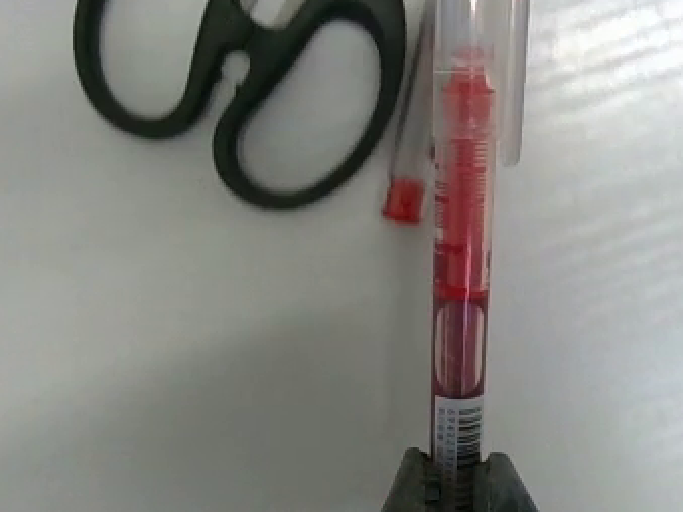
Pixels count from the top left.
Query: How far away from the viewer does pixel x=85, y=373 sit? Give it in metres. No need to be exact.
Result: 0.18 m
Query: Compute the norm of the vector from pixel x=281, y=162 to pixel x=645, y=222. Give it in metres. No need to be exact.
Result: 0.07 m
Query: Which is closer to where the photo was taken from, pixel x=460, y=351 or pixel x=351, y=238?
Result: pixel x=460, y=351
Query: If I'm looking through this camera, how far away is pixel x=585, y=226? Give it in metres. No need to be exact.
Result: 0.16 m
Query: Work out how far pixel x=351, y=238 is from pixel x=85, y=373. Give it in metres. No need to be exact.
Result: 0.06 m
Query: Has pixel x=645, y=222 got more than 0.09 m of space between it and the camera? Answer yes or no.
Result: yes
